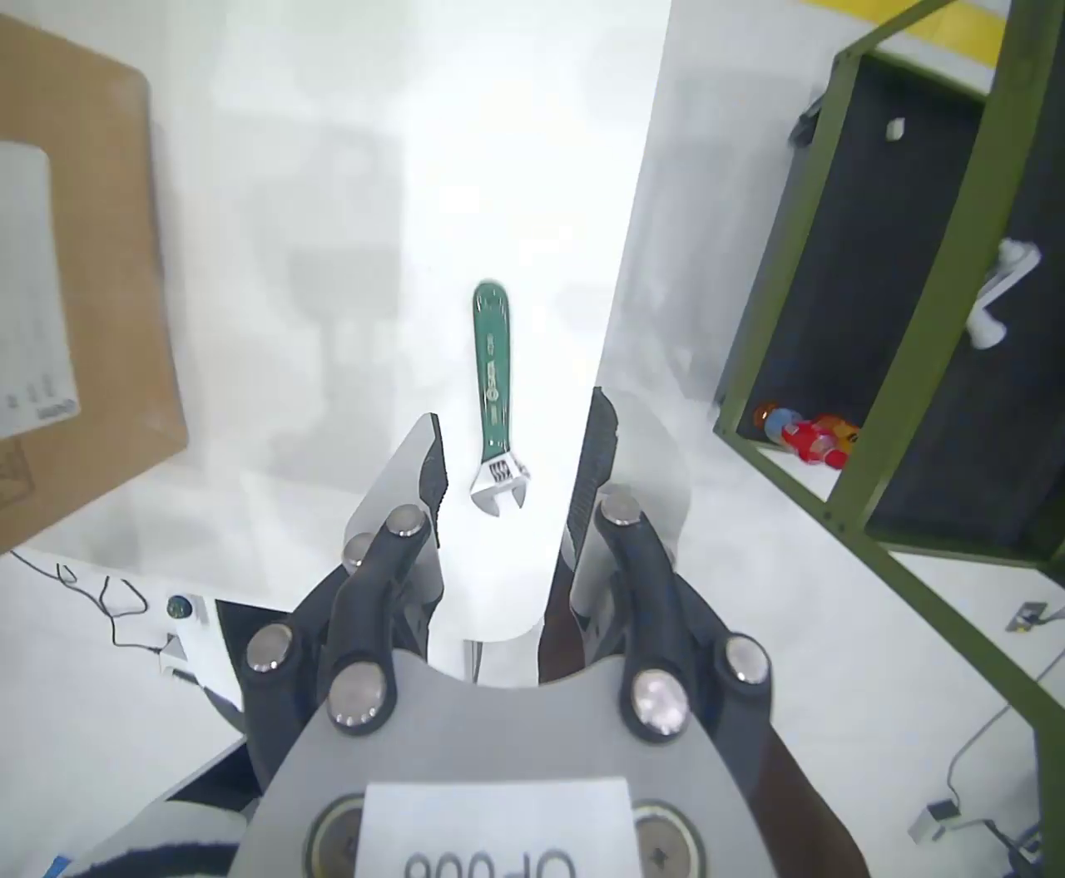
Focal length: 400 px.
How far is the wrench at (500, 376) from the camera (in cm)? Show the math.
True span ≈ 15.6 cm
Endpoints: (498, 516), (502, 287)
Span in pixels = √((502 − 498)² + (516 − 287)²) = 229 px
Depth = focal length × true span ÷ span in pixels = 400 × 15.6 ÷ 229 = 27.2 cm
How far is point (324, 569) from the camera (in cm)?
31.8
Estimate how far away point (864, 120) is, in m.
0.591
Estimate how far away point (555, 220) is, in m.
0.219
